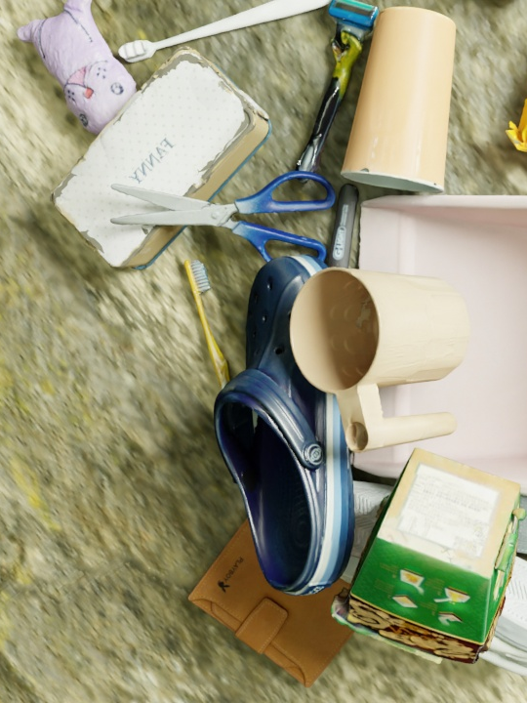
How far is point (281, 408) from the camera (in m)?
0.61
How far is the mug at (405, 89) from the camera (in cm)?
66.6
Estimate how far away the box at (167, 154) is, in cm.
70.0
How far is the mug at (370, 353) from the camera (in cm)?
62.4
